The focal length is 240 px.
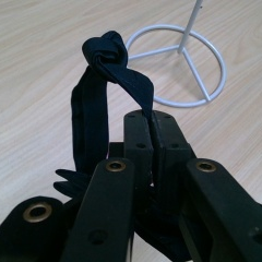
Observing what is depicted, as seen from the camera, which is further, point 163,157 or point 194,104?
point 194,104

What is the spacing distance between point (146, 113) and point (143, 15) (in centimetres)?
28.3

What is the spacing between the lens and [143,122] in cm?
10.7

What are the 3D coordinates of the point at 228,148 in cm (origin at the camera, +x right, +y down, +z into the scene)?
(11.1, 2.0, 26.8)

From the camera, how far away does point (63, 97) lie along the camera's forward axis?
0.882 feet

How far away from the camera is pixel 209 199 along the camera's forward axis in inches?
2.45

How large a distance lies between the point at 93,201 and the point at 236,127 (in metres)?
0.260

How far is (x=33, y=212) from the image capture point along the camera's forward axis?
62 mm

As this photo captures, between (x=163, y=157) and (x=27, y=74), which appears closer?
(x=163, y=157)

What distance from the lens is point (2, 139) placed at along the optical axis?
238 millimetres

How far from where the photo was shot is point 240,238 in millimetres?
50

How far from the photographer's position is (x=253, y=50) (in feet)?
1.136

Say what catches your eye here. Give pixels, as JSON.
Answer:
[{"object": "dark knotted fabric strip", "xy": [101, 82]}]

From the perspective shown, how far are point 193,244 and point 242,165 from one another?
0.216 metres

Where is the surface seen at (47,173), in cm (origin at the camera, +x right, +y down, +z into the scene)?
(-8.1, 4.1, 22.9)

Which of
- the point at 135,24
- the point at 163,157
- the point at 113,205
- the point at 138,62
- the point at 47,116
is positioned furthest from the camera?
the point at 135,24

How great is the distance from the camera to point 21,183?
222mm

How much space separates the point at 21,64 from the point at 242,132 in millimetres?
276
